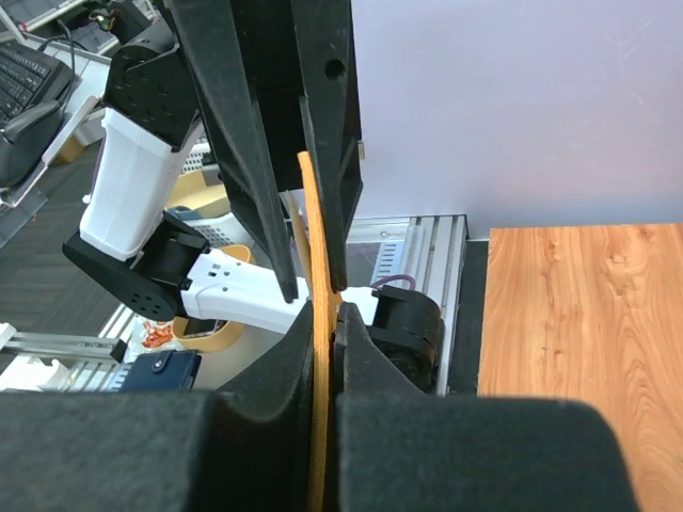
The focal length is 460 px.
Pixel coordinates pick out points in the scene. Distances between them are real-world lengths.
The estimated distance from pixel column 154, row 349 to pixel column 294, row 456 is 72.3 centimeters.
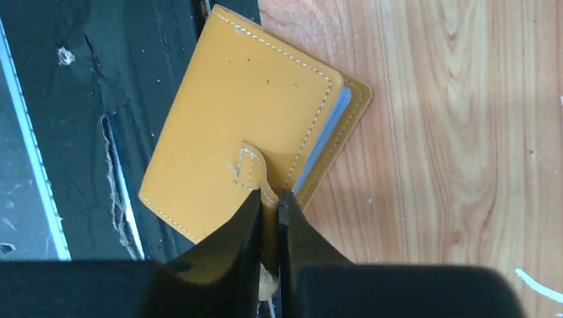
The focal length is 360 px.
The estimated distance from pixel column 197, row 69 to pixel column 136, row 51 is 5.1 centimeters.
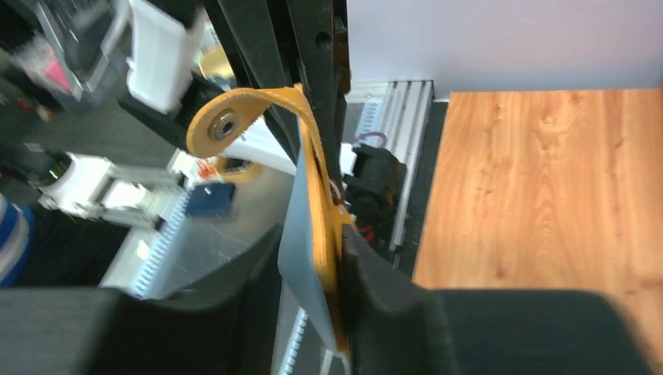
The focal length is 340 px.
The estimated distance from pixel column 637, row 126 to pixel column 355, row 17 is 48.3 centimeters.
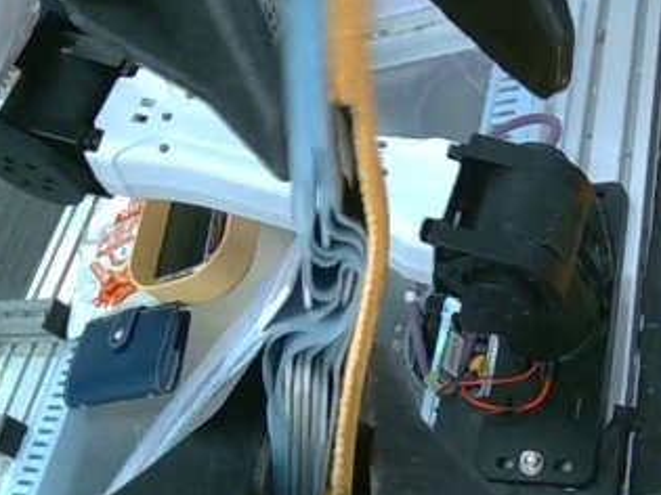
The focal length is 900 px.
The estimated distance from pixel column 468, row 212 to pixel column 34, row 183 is 23.8 centimeters.
